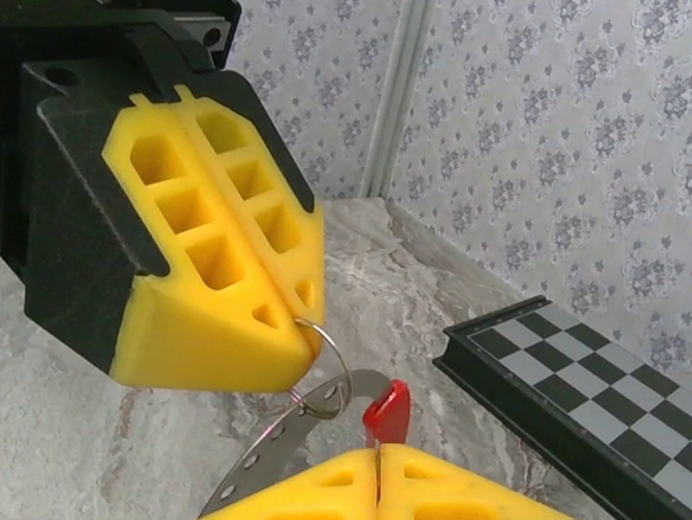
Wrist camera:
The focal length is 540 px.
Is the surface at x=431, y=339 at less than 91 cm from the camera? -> Yep.
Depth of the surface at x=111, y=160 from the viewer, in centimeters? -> Roughly 10.2 cm.
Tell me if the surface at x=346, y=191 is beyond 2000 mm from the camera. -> Nope.
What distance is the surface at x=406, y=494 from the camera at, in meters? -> Roughly 0.073 m.
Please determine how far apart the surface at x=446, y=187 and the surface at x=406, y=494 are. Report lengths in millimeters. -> Roughly 821 mm.
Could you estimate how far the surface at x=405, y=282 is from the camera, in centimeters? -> Roughly 69.5 cm.
